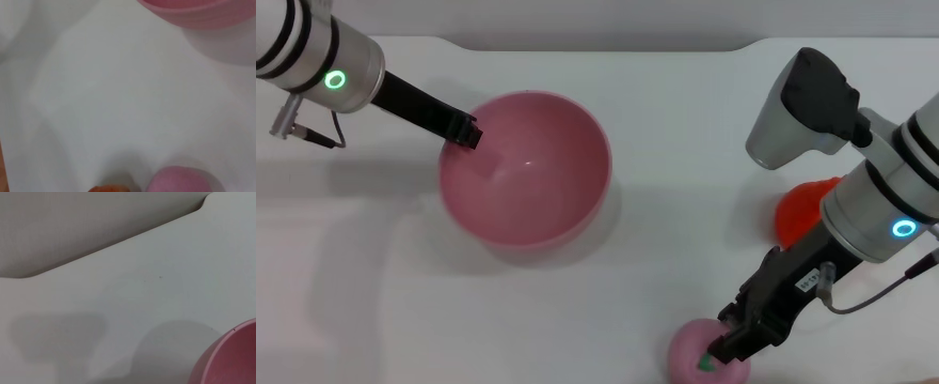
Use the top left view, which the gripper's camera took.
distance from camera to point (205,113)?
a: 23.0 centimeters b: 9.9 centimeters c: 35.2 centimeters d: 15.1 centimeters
a
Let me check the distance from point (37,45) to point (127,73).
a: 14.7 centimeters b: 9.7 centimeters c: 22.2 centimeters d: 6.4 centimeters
a
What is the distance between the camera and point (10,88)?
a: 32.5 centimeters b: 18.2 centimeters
a
